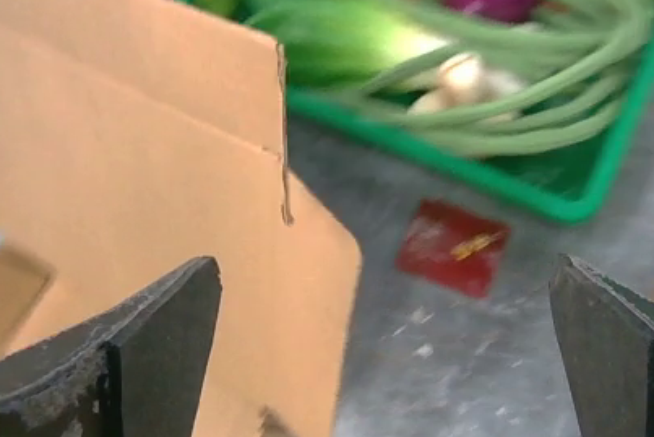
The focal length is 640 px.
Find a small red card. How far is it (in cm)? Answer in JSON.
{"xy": [451, 244], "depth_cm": 46.5}
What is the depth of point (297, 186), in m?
0.279
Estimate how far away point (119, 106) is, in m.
0.322
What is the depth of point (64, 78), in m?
0.335
